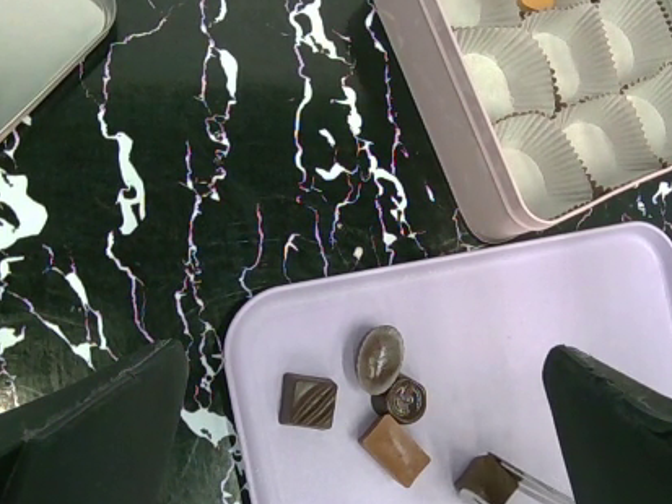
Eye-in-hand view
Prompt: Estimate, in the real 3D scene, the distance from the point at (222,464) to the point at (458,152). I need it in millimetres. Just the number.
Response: 212

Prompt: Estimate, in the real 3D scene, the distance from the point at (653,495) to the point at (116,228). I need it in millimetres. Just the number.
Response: 284

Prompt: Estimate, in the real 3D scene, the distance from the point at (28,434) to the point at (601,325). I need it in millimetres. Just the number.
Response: 377

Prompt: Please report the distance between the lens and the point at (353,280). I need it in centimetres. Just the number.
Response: 35

